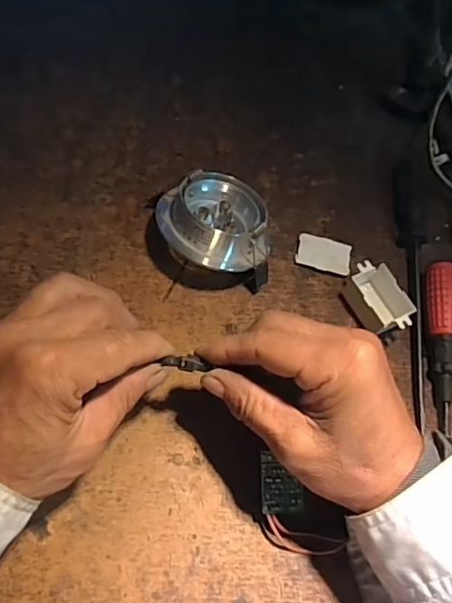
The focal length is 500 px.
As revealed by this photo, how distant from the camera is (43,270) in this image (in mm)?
347

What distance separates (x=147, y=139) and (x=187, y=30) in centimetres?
12.6

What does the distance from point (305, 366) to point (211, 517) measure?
11.9 centimetres

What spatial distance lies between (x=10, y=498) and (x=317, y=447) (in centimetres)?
14.8

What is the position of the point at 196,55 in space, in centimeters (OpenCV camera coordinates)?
(-2.9, -20.8, 46.3)

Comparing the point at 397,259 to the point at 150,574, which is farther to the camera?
the point at 397,259

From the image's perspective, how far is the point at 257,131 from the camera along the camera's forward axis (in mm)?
438

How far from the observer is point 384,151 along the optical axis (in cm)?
44.9

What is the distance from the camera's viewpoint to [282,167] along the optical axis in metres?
0.426

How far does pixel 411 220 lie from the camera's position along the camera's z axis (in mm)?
407

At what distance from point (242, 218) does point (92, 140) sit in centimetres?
13.7

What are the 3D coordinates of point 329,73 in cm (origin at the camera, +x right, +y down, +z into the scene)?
(8.8, -19.8, 48.7)

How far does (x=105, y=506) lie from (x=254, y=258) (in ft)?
0.620

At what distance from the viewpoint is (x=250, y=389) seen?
266mm

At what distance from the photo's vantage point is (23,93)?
0.416 meters

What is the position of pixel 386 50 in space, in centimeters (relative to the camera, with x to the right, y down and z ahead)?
(14.2, -22.4, 50.7)

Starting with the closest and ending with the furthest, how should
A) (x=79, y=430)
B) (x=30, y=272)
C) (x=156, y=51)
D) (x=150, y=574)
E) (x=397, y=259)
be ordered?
(x=79, y=430)
(x=150, y=574)
(x=30, y=272)
(x=397, y=259)
(x=156, y=51)

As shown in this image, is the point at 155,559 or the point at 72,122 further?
the point at 72,122

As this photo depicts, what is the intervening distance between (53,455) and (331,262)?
246 millimetres

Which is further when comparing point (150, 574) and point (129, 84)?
point (129, 84)

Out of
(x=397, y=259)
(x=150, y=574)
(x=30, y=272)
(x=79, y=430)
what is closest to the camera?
(x=79, y=430)

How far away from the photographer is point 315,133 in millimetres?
447

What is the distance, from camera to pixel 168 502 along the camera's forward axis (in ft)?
0.951
